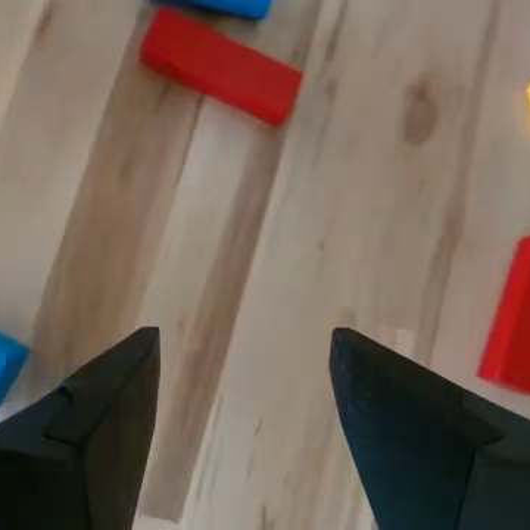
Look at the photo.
(1) the red block at (187, 52), width
Solution: 26 mm
(2) What would the red block at (187, 52) measure tip to tip?
Options: 77 mm | 41 mm | 22 mm
Solution: 77 mm
